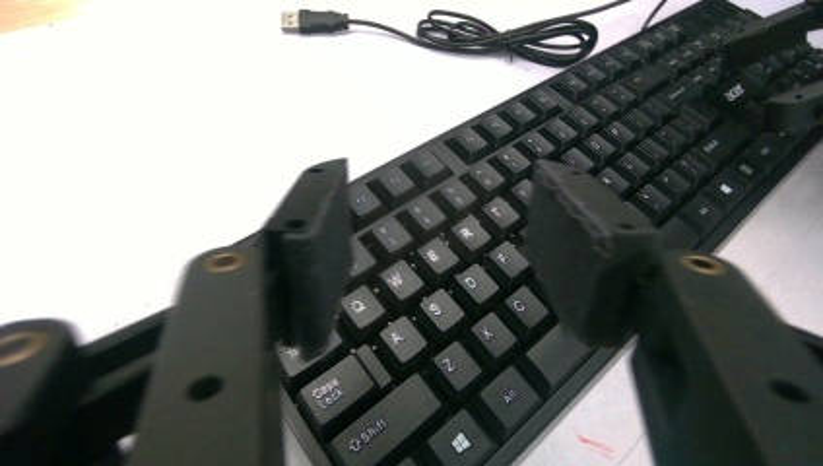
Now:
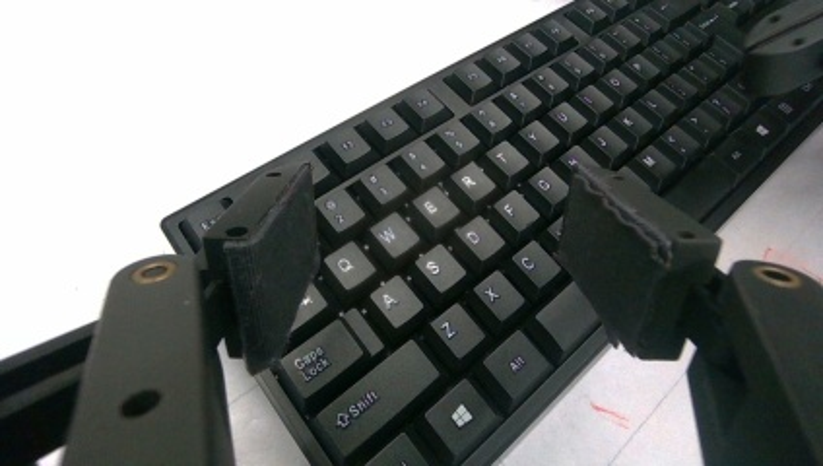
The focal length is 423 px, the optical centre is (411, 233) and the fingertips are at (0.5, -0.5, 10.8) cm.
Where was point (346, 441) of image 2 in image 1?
[358, 464]
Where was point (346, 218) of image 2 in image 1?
[359, 264]
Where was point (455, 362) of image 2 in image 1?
[454, 394]
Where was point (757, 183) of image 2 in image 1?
[723, 236]
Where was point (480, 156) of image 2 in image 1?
[476, 210]
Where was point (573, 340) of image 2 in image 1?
[560, 376]
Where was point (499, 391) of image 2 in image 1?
[494, 421]
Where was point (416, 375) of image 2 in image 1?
[420, 405]
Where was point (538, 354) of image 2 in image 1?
[529, 387]
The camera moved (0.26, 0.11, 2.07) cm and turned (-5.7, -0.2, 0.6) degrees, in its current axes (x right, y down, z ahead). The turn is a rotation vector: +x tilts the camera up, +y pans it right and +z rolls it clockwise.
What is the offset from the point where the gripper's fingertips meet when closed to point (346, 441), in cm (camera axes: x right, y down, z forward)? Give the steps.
Same point in image 1: (358, 464)
Lens distortion: small
Without the rotation = (358, 464) rotated by (5.7, 0.2, -0.6) degrees = (364, 412)
Parallax in y = 412 - 441 = -29 px
Pixels from centre = 412 - 233 = 179 px
Depth = (focal length * move down - pixels from centre * move ahead) / parallax = (423 * 0.11 - 179 * 2.07) / (-29) = (46.53 - 370.53) / (-29) = -324 / (-29) = 11.2 cm
Right of the camera = (x - centre x) * depth / focal length = (346 - 411) * 11.2 / 423 = -1.7 cm
Down from the camera = (y - centre y) * depth / focal length = (441 - 233) * 11.2 / 423 = 5.5 cm
Offset = (right, down, depth) - fingertips = (-1.7, 5.5, 11.2) - (0.5, -0.5, 10.8) = (-2.2, 6.0, 0.4) cm
Between the fingers? no
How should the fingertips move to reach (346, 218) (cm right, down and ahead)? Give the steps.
Same point in image 1: (359, 264)
Lens distortion: small
Without the rotation = (359, 264) rotated by (5.7, 0.2, -0.6) degrees = (361, 222)
Parallax in x = 361 - 346 = 15 px
Pixels from centre = 361 - 411 = -50 px
Depth = (focal length * move right - pixels from centre * move ahead) / parallax = (423 * 0.26 - (-50) * 2.07) / 15 = (109.98 - (-103.5)) / 15 = 213.48 / 15 = 14.2 cm
Right of the camera = (x - centre x) * depth / focal length = (346 - 411) * 14.2 / 423 = -2.2 cm
Down from the camera = (y - centre y) * depth / focal length = (218 - 233) * 14.2 / 423 = -0.5 cm
Offset = (right, down, depth) - fingertips = (-2.2, -0.5, 14.2) - (0.5, -0.5, 10.8) = (-2.7, 0.0, 3.4) cm
Between the fingers? no
